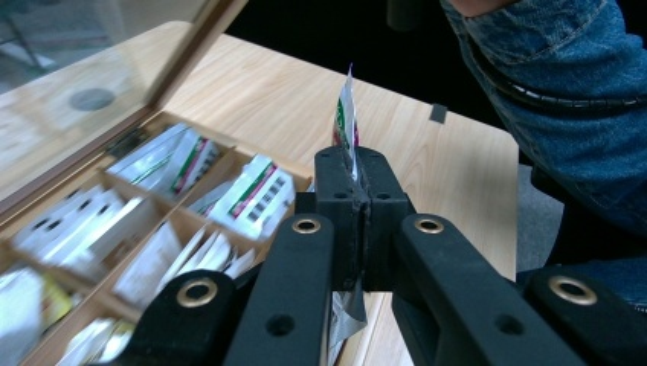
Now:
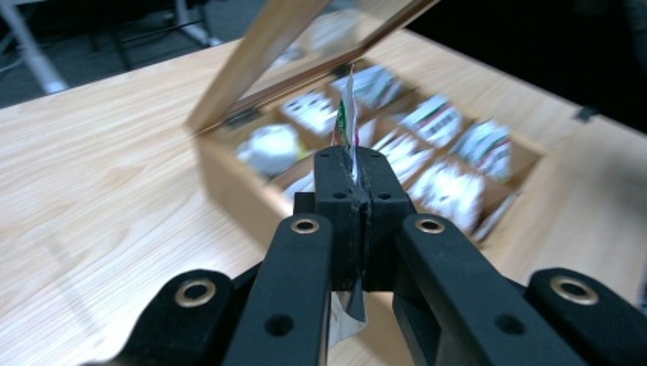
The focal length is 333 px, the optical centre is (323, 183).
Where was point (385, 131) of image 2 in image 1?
[190, 233]
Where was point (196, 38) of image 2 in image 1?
[14, 61]
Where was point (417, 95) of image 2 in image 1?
[238, 154]
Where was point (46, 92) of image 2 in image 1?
out of view
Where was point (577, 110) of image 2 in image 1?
[432, 109]
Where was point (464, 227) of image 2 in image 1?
hidden
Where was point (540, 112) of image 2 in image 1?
[397, 119]
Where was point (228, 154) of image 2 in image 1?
out of view
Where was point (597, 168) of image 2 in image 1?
[458, 177]
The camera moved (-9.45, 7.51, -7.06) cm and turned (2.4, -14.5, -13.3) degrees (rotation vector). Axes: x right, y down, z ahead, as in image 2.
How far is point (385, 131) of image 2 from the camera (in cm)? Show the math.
Match in image 1: (190, 233)
Lens distortion: small
Corrected for the turn = (190, 233) rotated by (-2.4, 14.5, 13.3) degrees = (271, 223)
Parallax in x = 271 − 385 = -114 px
Pixels from centre = 271 − 323 = -52 px
Depth = (focal length × move right − pixels from centre × move ahead) ÷ parallax = (333 × (-9.45) − (-52) × (-7.06)) ÷ (-114) = (-3146.85 − 367.12) ÷ (-114) = -3513.97 ÷ (-114) = 30.8 cm
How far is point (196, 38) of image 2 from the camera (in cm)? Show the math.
Match in image 1: (14, 61)
Lens distortion: small
Corrected for the turn = (14, 61) rotated by (-2.4, 14.5, 13.3) degrees = (173, 47)
Parallax in x = 173 − 196 = -23 px
Pixels from centre = 173 − 323 = -150 px
Depth = (focal length × move right − pixels from centre × move ahead) ÷ parallax = (333 × (-9.45) − (-150) × (-7.06)) ÷ (-23) = (-3146.85 − 1059) ÷ (-23) = -4205.85 ÷ (-23) = 182.9 cm
